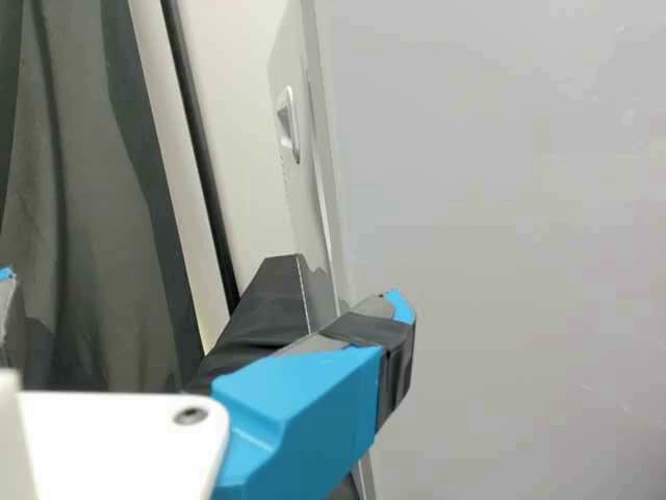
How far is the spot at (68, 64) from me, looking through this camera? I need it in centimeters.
85.6 cm

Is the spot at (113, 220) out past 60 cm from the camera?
Yes

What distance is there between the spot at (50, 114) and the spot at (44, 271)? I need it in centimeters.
30.3 cm

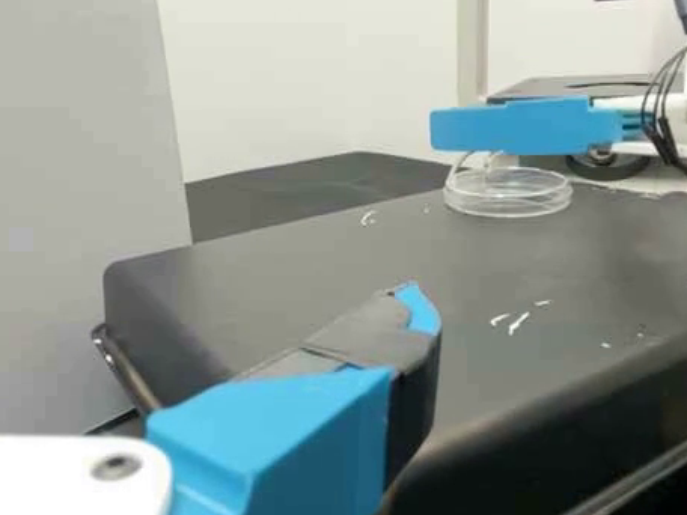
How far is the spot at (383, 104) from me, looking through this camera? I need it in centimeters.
148.8 cm

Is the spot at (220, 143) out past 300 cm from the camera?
No

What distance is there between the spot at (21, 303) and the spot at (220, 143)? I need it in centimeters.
100.1 cm

